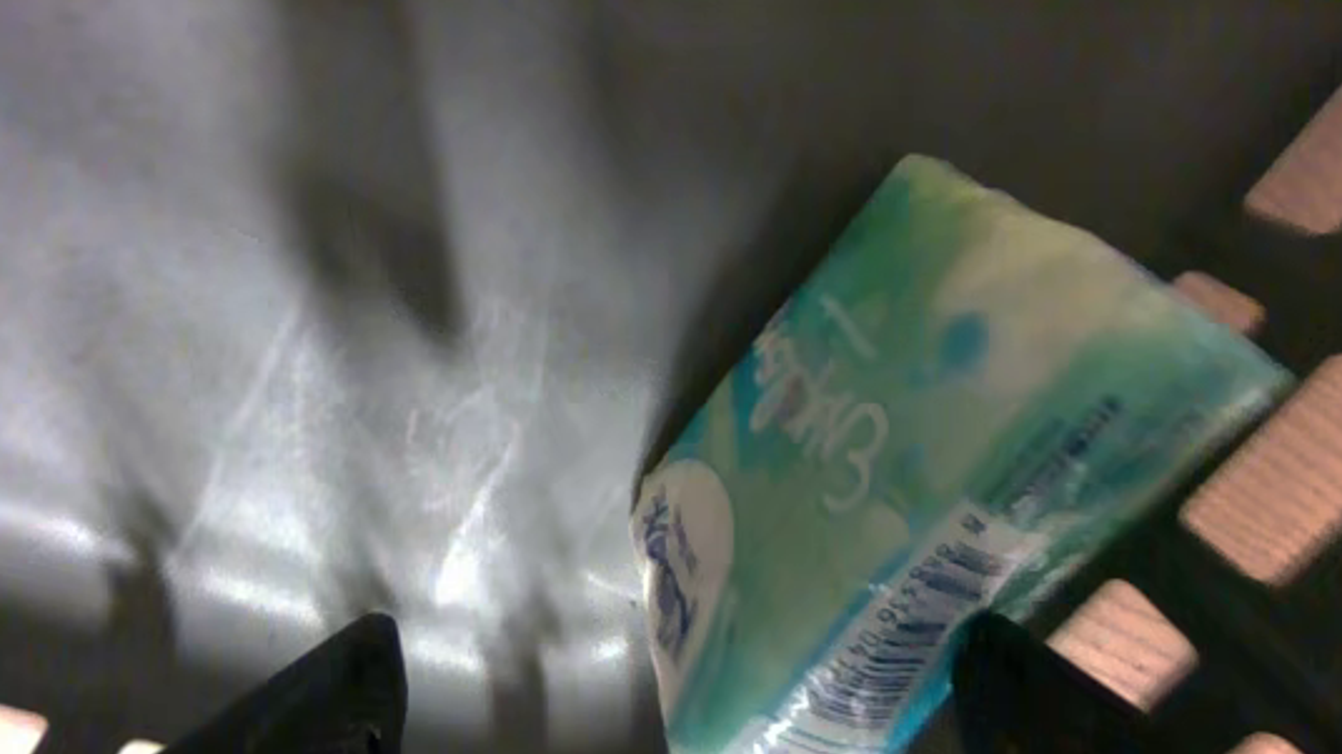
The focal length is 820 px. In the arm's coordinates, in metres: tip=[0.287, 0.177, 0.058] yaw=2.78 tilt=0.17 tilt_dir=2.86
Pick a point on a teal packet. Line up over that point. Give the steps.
Teal packet: pixel (937, 382)
Spot straight below the gripper: (619, 446)
Error right in the image ≈ 0.032 m
Error up in the image ≈ 0.032 m
Image right, in the arm's axes = (cos(yaw), sin(yaw)) = (cos(2.78), sin(2.78)) = (-0.935, 0.354)
Image up, in the arm's axes = (-sin(yaw), cos(yaw)) = (-0.354, -0.935)
Move = error right × image right + error up × image up = 0.032 × (-0.935, 0.354) + 0.032 × (-0.354, -0.935) = (-0.041, -0.019) m
New position = tip + move = (0.287, 0.177) + (-0.041, -0.019) = (0.246, 0.158) m
Distance to move = √((-0.041)² + (-0.019)²) = 0.045 m
Lined up before the move (within 0.02 m)? 0.045 ≥ 0.02, so no
